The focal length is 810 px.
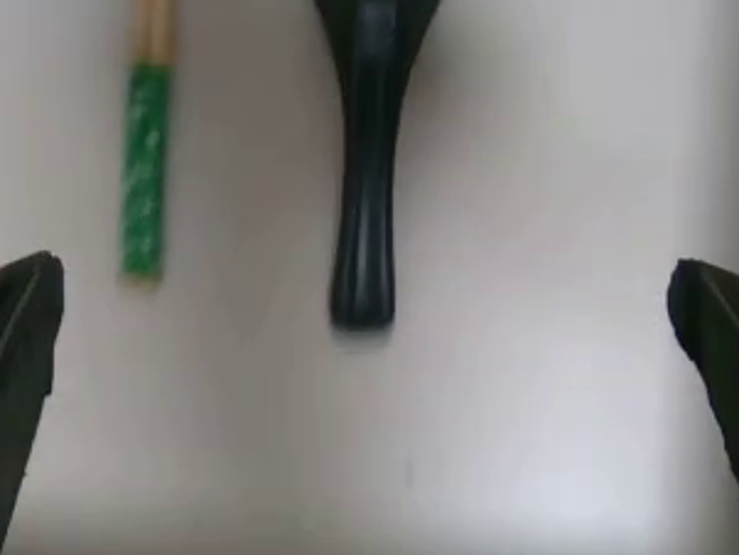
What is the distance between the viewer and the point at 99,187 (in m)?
0.268

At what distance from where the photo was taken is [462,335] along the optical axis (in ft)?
0.891

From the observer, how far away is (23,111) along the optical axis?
0.266 m

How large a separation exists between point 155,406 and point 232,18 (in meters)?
0.134

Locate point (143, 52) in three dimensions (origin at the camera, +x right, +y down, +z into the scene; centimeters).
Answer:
(-7.5, -7.4, 26.1)

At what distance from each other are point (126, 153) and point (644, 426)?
0.195 metres

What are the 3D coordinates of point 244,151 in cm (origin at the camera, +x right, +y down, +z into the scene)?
(-4.2, -4.2, 26.7)

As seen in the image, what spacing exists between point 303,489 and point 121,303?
9.0cm

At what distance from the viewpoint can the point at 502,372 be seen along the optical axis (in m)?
0.273

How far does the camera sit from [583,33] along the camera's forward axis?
26.6cm

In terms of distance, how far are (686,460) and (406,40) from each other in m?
0.166

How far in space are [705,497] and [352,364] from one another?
12.7cm

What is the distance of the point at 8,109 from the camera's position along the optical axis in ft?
0.872

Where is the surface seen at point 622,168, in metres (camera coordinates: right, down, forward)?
(0.081, -0.035, 0.267)

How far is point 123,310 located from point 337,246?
0.252 feet

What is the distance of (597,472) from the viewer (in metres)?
0.276

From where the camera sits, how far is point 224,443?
274 mm

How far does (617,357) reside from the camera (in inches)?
10.71
